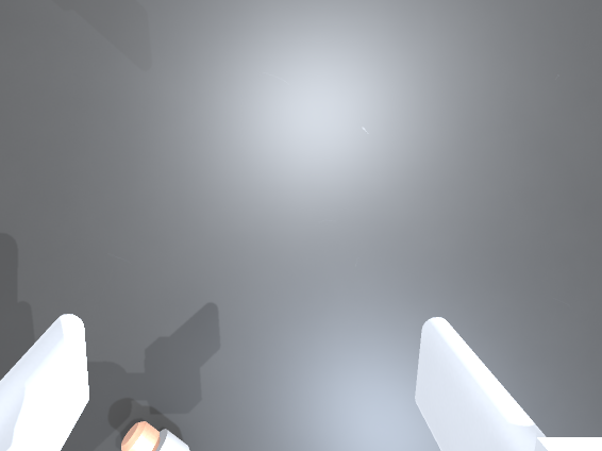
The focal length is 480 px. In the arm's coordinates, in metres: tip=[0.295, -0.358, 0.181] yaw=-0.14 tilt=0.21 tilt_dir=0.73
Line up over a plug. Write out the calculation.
Plug: pixel (155, 448)
Going straight down, the gripper lands at: (219, 258)
Offset right in the image ≈ -0.031 m
Offset up in the image ≈ -0.090 m
Image right, in the arm's axes = (cos(yaw), sin(yaw)) = (cos(-0.14), sin(-0.14)) = (0.990, -0.140)
Image up, in the arm's axes = (-sin(yaw), cos(yaw)) = (0.140, 0.990)
Move = offset right * image right + offset up * image up = -0.031 * (0.990, -0.140) + (-0.090) * (0.140, 0.990) = (-0.043, -0.085) m
New position = tip + move = (0.295, -0.358) + (-0.043, -0.085) = (0.252, -0.443) m
Length of the move = sqrt((-0.043)^2 + (-0.085)^2) = 0.095 m
Already lined up (within 0.02 m)? 0.095 >= 0.02, so no
